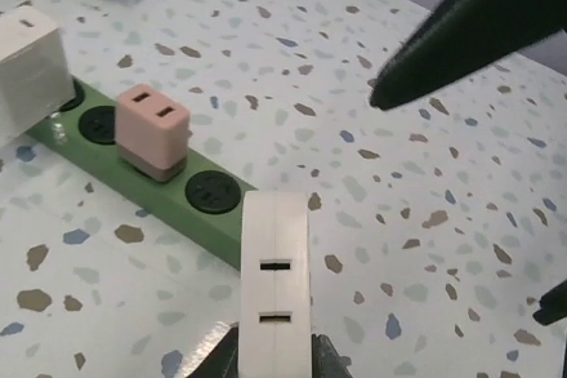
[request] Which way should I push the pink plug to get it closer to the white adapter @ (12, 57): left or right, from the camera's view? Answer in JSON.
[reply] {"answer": "left"}
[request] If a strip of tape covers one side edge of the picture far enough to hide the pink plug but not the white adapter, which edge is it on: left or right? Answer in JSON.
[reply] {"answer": "right"}
